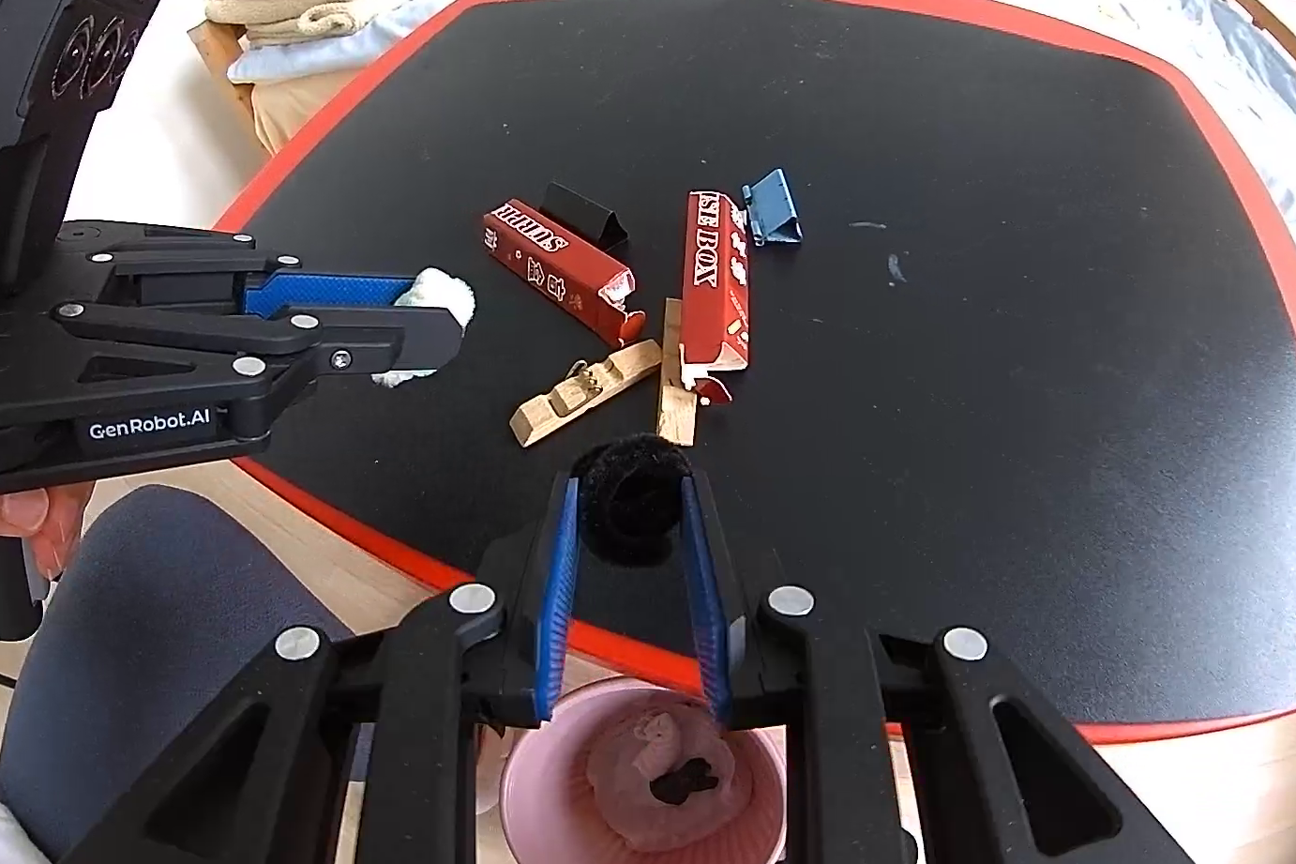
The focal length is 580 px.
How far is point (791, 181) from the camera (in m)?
0.247
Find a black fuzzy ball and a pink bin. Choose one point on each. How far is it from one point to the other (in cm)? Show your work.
Black fuzzy ball: pixel (633, 497), depth ≈ 12.2 cm
Pink bin: pixel (645, 802), depth ≈ 44.0 cm
Offset across the image ≈ 41.3 cm
Depth offset = 44.0 − 12.2 = 31.8 cm
Straight-line distance = √(offset across the image² + depth offset²) = √(41.3² + 31.8²) = 52.1 cm
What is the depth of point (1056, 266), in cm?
19.4
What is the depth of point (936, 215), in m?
0.221
